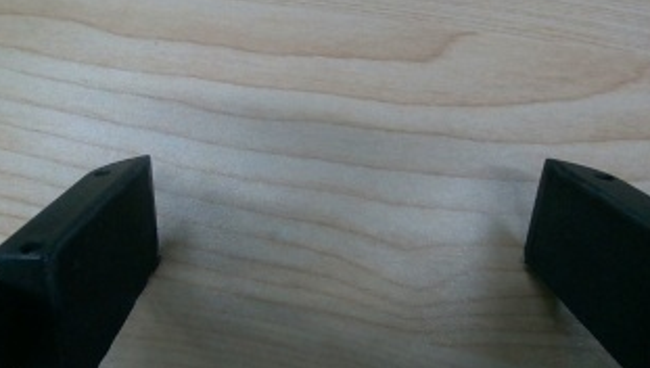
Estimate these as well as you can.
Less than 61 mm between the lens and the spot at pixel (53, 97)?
no
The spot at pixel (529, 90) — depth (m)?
approximately 0.123 m
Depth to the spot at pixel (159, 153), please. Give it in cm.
approximately 11.0 cm
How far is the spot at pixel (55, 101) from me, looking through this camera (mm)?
approximately 114 mm
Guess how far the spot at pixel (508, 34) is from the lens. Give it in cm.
approximately 13.1 cm
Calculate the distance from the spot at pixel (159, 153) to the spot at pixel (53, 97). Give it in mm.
approximately 35 mm
